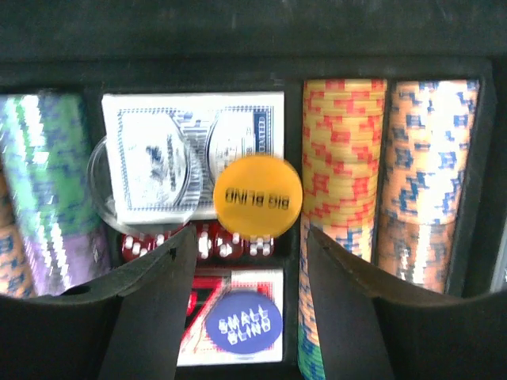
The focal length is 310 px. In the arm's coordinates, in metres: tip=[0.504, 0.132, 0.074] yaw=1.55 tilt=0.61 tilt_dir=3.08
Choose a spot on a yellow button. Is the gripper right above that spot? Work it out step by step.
Yellow button: at (257, 194)
Spot straight below the gripper: (250, 227)
Error right in the picture ≈ 0.004 m
Error up in the picture ≈ 0.017 m
Picture right, in the arm's axes = (cos(yaw), sin(yaw)) = (cos(1.55), sin(1.55)) = (0.021, 1.000)
Picture up, in the arm's axes = (-sin(yaw), cos(yaw)) = (-1.000, 0.021)
Move = error right × picture right + error up × picture up = 0.004 × (0.021, 1.000) + 0.017 × (-1.000, 0.021) = (-0.017, 0.004) m
Target = tip + move = (0.504, 0.132) + (-0.017, 0.004) = (0.487, 0.136) m
Length of the move = √((-0.017)² + 0.004²) = 0.017 m
Lined up (within 0.02 m)? 0.017 < 0.02, so yes
